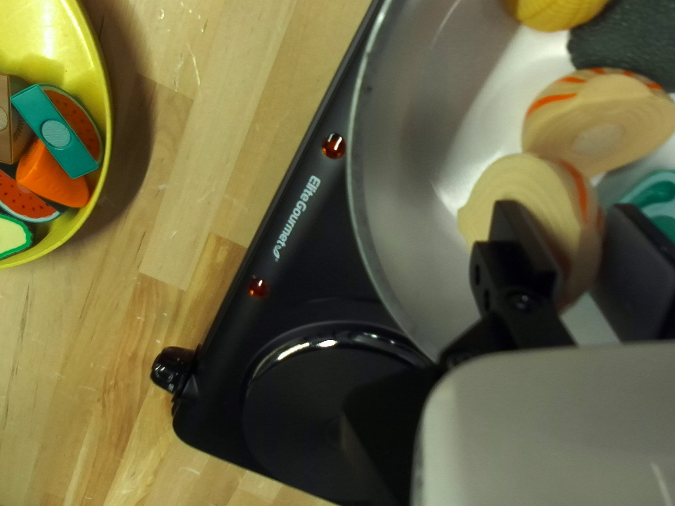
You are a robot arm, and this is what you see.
Not the pixel distance, the real one: how far is pixel (380,66) from pixel (494,428) (centimeters)? -> around 9.7 cm
Would pixel (254,336) be more than 20 cm from the camera in this shot? Reply YES or NO. -> YES
Am I right that pixel (494,428) is closer to the camera than pixel (380,66), or not? Reply YES or NO. -> YES
